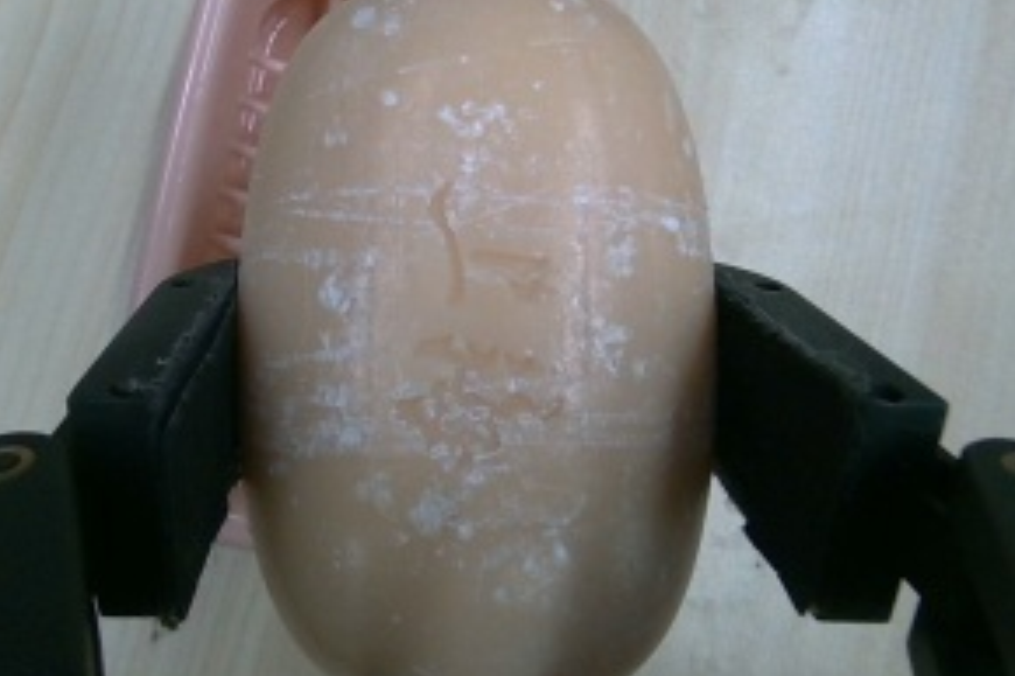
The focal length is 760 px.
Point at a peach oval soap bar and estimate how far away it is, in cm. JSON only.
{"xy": [477, 267], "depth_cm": 7.4}
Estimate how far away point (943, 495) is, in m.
0.07
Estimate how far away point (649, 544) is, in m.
0.08
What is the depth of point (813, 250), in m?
0.17
